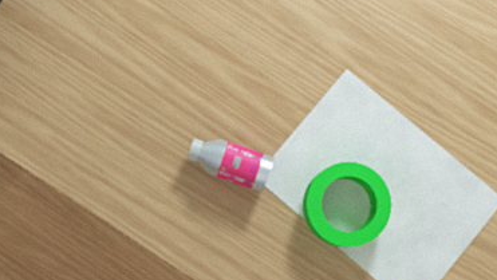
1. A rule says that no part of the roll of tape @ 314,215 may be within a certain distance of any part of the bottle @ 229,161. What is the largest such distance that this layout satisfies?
approximately 58 mm
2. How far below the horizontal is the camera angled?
approximately 82 deg
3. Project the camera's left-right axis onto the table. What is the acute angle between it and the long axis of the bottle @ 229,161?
approximately 19 deg
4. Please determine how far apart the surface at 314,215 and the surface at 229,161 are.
approximately 135 mm
